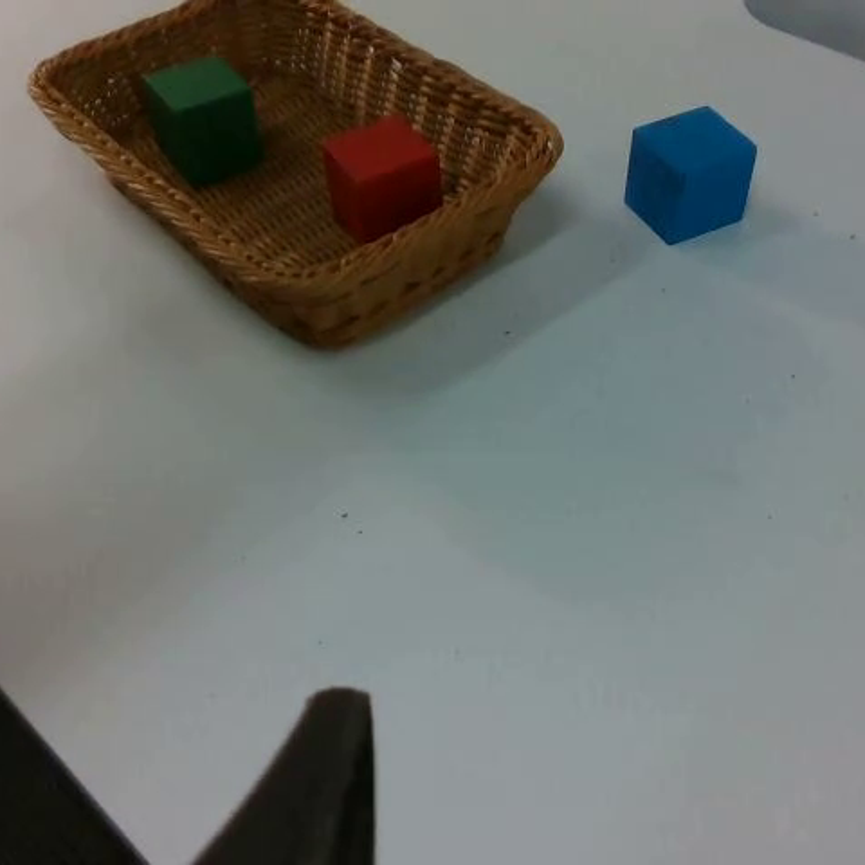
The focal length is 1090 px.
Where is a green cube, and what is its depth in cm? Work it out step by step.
Position in the image: (200, 107)
Edge pixels: (189, 63), (221, 179)
Size in the image = √((221 − 189)² + (179 − 63)²) = 120 px
Physical size ≈ 6.9 cm
Distance = focal length × physical size ÷ size in the image = 1090 × 6.9 ÷ 120 = 62.7 cm
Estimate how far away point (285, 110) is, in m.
0.717
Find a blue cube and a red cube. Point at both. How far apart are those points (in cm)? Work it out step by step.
Blue cube: pixel (691, 163), depth ≈ 59.1 cm
Red cube: pixel (381, 166), depth ≈ 57.7 cm
Offset in the image plane ≈ 16.5 cm
Depth offset = 59.1 − 57.7 = 1.4 cm
Total distance = √(offset in the image plane² + depth offset²) = √(16.5² + 1.4²) = 16.6 cm
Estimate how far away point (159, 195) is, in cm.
57.0
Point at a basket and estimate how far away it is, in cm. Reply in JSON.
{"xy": [325, 71], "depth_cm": 70.8}
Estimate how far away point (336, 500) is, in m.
0.511
